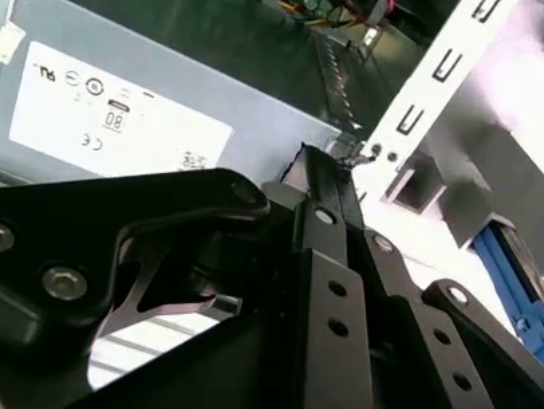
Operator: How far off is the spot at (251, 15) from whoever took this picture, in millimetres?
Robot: 286
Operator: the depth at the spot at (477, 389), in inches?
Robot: 3.2
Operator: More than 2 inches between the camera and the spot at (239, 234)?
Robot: yes
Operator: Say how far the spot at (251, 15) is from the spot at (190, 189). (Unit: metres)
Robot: 0.205
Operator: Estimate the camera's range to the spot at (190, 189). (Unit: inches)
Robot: 4.2
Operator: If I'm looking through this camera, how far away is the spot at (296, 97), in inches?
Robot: 8.4
